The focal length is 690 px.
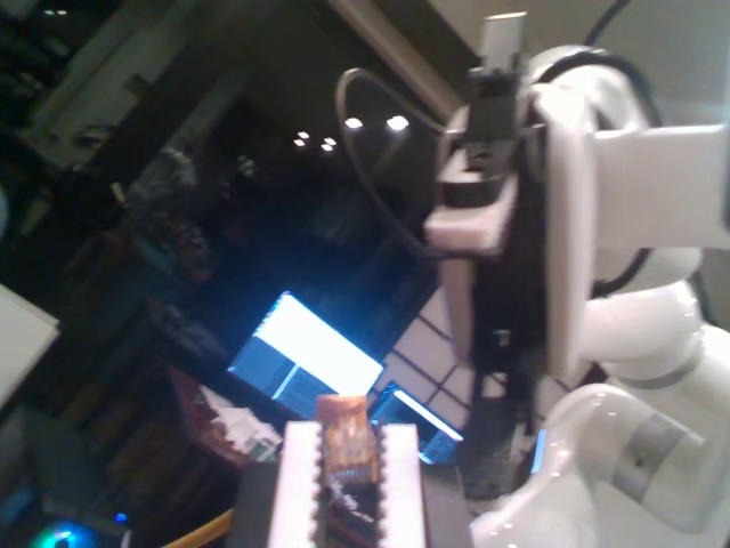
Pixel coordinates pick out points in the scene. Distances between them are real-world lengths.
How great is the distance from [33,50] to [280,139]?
0.94 meters

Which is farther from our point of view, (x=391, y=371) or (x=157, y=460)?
(x=391, y=371)

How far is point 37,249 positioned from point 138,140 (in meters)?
0.54

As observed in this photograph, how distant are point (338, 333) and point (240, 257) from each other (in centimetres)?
64.0

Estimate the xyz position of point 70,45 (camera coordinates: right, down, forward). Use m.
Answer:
(-1.085, -0.857, 2.572)

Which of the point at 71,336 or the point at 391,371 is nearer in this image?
the point at 71,336

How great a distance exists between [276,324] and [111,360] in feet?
2.35

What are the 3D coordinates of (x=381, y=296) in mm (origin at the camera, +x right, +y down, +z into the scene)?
(66, 73, 3013)

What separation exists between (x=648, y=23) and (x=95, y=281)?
6.827ft

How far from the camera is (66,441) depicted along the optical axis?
1.90 metres

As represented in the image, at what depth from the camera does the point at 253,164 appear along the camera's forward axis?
9.165 feet

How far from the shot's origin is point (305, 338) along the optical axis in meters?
2.37

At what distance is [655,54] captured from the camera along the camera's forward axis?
7.299 feet

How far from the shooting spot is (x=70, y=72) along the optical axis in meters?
2.57

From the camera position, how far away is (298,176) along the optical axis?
9.430 ft

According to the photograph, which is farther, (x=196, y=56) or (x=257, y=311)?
(x=257, y=311)

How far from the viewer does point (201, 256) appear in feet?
9.01

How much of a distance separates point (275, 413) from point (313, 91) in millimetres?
1273

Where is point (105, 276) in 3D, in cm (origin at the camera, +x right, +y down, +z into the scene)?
(-97.4, -0.9, 261.3)

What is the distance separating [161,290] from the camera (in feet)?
8.82

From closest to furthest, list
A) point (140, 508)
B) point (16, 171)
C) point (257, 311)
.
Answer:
point (140, 508) → point (16, 171) → point (257, 311)

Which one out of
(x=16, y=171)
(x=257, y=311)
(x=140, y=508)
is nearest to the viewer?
(x=140, y=508)

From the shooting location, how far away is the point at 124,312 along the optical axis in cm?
263.7
